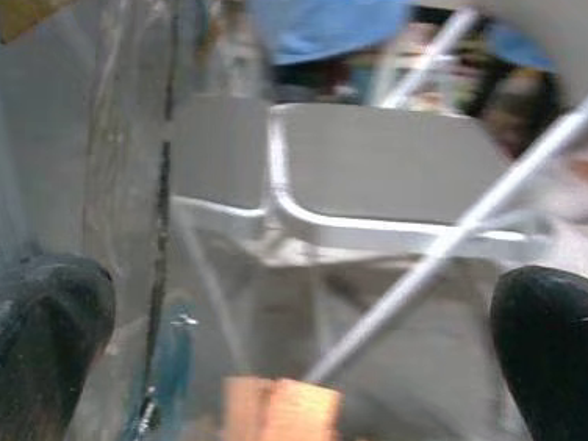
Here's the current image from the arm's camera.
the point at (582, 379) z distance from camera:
8.0cm.
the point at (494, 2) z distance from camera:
97.9cm.
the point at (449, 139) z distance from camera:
99.6cm.
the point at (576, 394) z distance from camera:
8.0cm.
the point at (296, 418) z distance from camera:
80.7cm.
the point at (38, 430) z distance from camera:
7.6cm.
